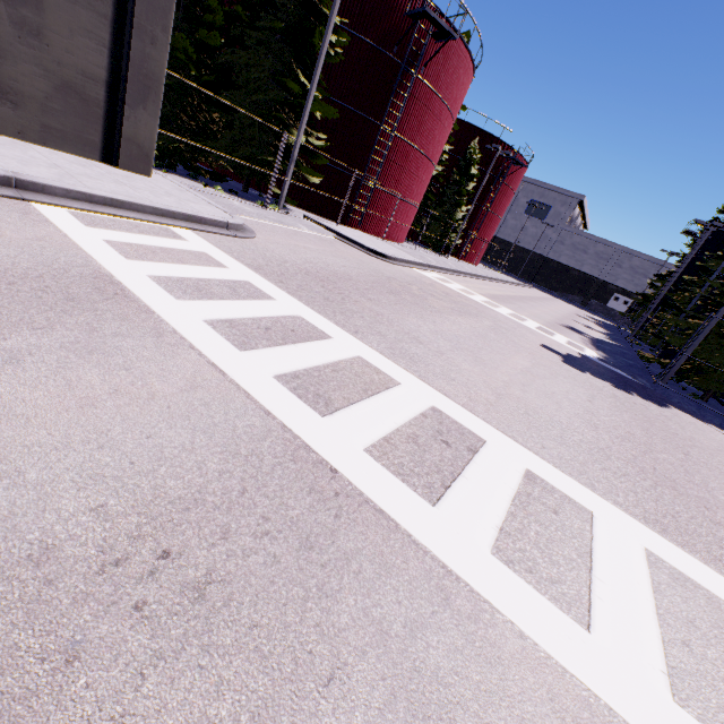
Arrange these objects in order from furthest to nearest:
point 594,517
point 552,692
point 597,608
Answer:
point 594,517 > point 597,608 > point 552,692

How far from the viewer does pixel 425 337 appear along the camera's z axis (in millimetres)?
8125

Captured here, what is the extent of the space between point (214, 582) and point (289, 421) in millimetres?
1675

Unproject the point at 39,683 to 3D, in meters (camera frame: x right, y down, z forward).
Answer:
(-1.30, 1.30, 1.46)

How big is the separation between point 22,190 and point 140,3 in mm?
6427

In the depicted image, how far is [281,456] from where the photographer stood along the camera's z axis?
3109 mm

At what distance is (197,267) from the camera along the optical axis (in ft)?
21.2

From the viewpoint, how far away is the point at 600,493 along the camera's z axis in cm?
474

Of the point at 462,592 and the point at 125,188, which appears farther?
the point at 125,188

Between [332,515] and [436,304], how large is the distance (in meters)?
10.2

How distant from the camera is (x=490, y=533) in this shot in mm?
3266

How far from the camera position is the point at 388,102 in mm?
21062

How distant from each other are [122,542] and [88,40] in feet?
40.0

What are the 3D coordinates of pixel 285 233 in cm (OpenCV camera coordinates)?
(-278, -467, 1316)

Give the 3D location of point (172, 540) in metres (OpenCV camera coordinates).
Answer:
(-1.13, 1.06, 2.15)

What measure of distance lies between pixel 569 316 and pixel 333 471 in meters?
34.5

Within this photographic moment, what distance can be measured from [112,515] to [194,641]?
887mm

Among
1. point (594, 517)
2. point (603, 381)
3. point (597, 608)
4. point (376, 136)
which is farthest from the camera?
point (376, 136)

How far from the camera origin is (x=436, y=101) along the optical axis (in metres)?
22.8

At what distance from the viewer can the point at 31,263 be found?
14.3 ft

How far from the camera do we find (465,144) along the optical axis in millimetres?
36844

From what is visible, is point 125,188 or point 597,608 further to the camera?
point 125,188

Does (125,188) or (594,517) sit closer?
(594,517)
